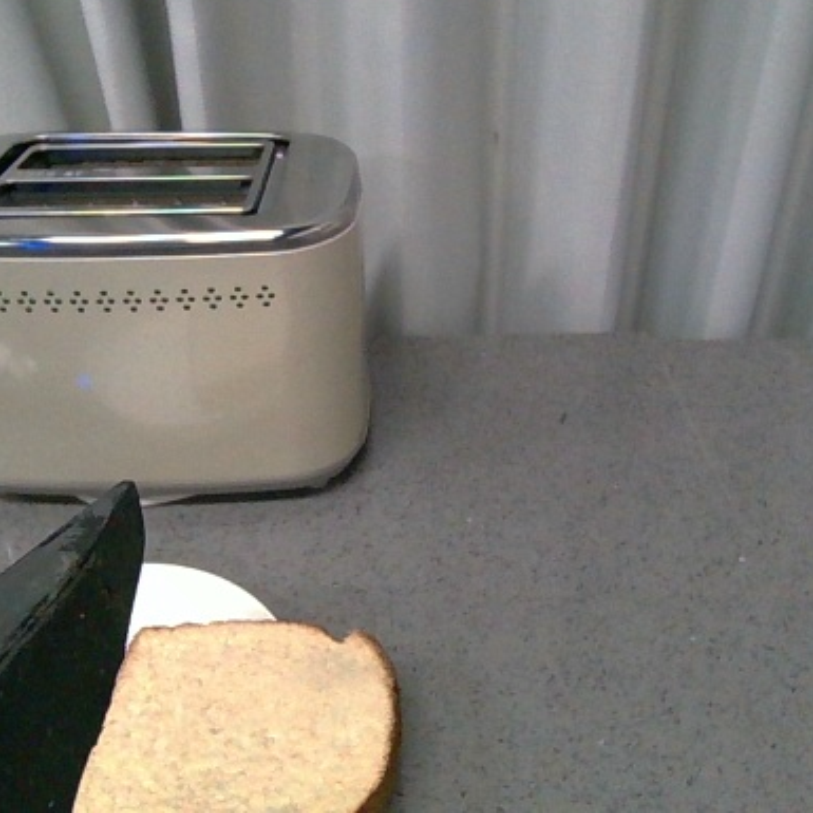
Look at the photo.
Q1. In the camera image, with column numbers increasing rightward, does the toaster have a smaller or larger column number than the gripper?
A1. smaller

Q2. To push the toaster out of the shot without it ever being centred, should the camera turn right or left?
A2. right

